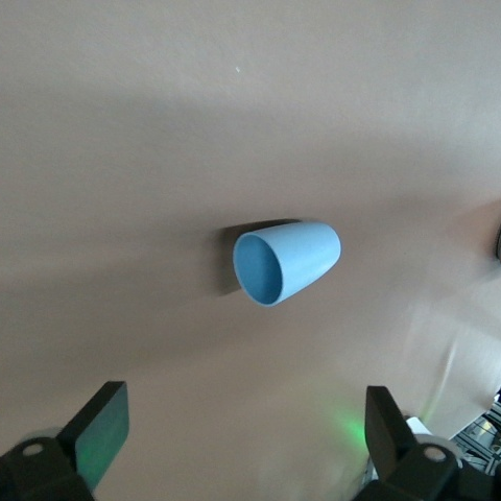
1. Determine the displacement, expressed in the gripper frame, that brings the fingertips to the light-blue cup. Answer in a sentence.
The three-part move needed to put the fingertips on the light-blue cup is 17 millimetres right, 37 millimetres up and 229 millimetres forward.
